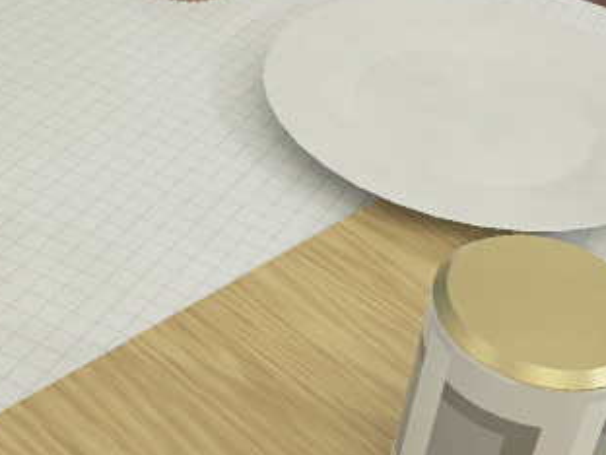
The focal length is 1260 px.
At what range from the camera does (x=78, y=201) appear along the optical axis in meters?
0.60

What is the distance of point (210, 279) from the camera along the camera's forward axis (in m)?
0.57

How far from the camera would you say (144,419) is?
49.4 centimetres

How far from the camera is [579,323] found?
0.40 meters
